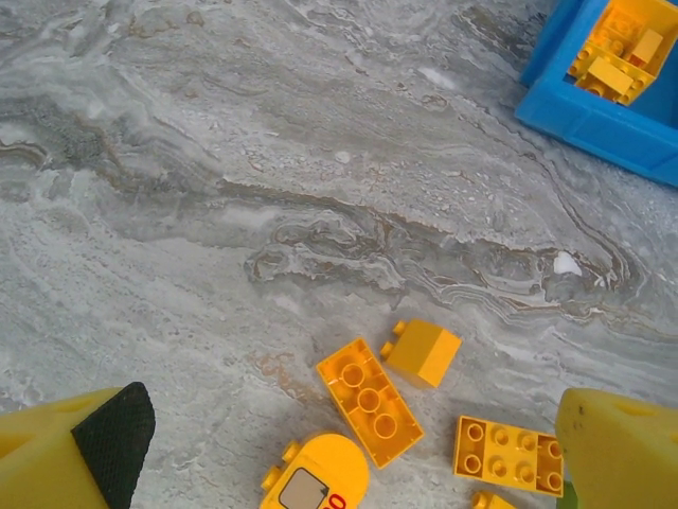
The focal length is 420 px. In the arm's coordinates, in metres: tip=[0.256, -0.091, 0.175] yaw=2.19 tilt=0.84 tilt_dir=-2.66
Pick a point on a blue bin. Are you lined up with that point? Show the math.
Blue bin: pixel (634, 137)
Spot straight below the gripper: (308, 419)
Offset right in the picture ≈ 0.217 m
Offset up in the picture ≈ 0.181 m
Picture right, in the arm's axes = (cos(yaw), sin(yaw)) = (cos(2.19), sin(2.19)) = (-0.580, 0.814)
Picture up, in the arm's axes = (-sin(yaw), cos(yaw)) = (-0.814, -0.580)
Move = offset right · picture right + offset up · picture up = 0.217 · (-0.580, 0.814) + 0.181 · (-0.814, -0.580) = (-0.273, 0.072) m
Target = tip + move = (0.256, -0.091) + (-0.273, 0.072) = (-0.017, -0.019) m
Distance to move = √((-0.273)² + 0.072²) = 0.282 m
Lined up (within 0.02 m)? 0.282 ≥ 0.02, so no
